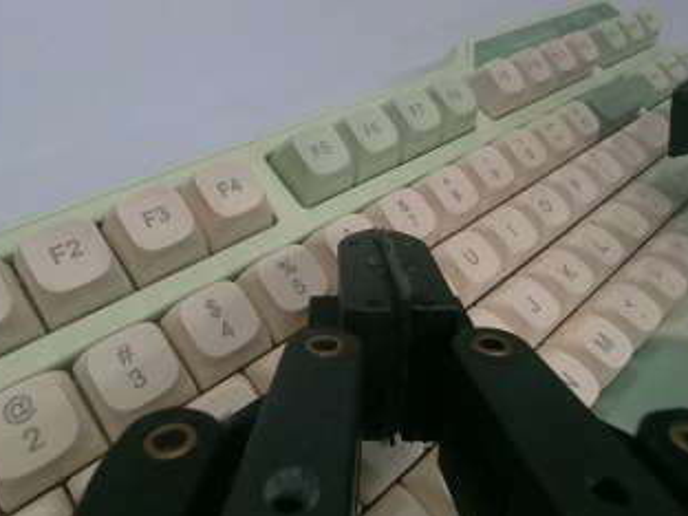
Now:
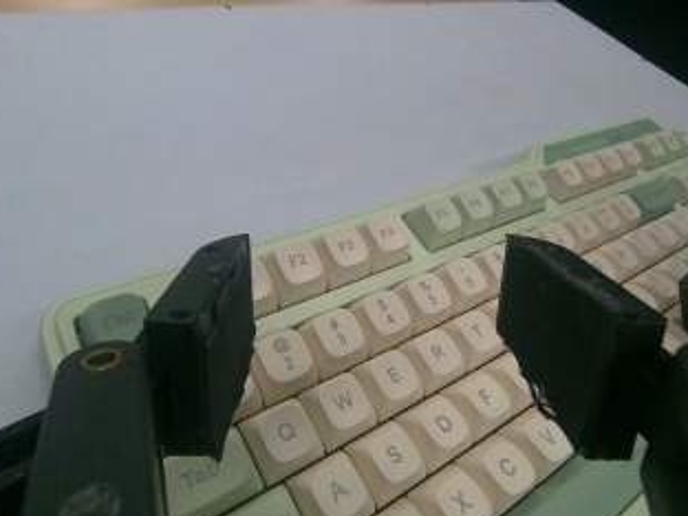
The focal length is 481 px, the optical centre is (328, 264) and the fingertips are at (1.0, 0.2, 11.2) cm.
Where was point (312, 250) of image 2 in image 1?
[94, 231]
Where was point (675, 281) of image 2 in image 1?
[644, 214]
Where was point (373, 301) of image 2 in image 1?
[199, 302]
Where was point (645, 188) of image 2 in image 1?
[603, 91]
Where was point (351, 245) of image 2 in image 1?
[166, 215]
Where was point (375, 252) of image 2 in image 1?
[210, 220]
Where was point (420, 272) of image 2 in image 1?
[285, 243]
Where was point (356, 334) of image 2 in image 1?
[163, 364]
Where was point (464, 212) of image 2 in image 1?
[354, 145]
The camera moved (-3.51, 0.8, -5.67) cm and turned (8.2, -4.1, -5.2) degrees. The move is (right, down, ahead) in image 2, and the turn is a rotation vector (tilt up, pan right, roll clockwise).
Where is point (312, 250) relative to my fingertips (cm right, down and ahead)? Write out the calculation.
Match in image 1: (94, 231)
Lens distortion: small
Corrected for the turn = (94, 231) rotated by (-8.2, 4.1, 5.2) degrees = (136, 281)
Shift in x = 136 - 312 = -176 px
Pixels from centre = 136 - 328 = -192 px
Depth = (focal length × move right - pixels from centre × move ahead) / shift = (481 × (-3.51) - (-192) × (-5.67)) / (-176) = (-1688.31 - 1088.64) / (-176) = -2776.95 / (-176) = 15.8 cm
Right of the camera = (x - centre x) × depth / focal length = (312 - 328) × 15.8 / 481 = -0.5 cm
Down from the camera = (y - centre y) × depth / focal length = (250 - 264) × 15.8 / 481 = -0.5 cm
Offset = (right, down, depth) - fingertips = (-0.5, -0.5, 15.8) - (1.0, 0.2, 11.2) = (-1.5, -0.7, 4.6) cm
Would the fingertips close on that exact spot? no
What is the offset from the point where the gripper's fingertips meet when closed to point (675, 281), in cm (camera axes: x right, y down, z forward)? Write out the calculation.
Match in image 1: (644, 214)
Lens distortion: small
Corrected for the turn = (644, 214) rotated by (-8.2, 4.1, 5.2) degrees = (696, 314)
Shift in y = 314 - 281 = 33 px
Pixels from centre = 314 - 264 = 50 px
Depth = (focal length × move down - pixels from centre × move ahead) / shift = (481 × 0.8 - 50 × (-5.67)) / 33 = (384.8 - (-283.5)) / 33 = 668.3 / 33 = 20.3 cm
Right of the camera ≈ 14.8 cm
Down from the camera ≈ 0.7 cm
Offset = (right, down, depth) - fingertips = (14.8, 0.7, 20.3) - (1.0, 0.2, 11.2) = (13.8, 0.5, 9.1) cm
Would the fingertips close on that exact spot? no
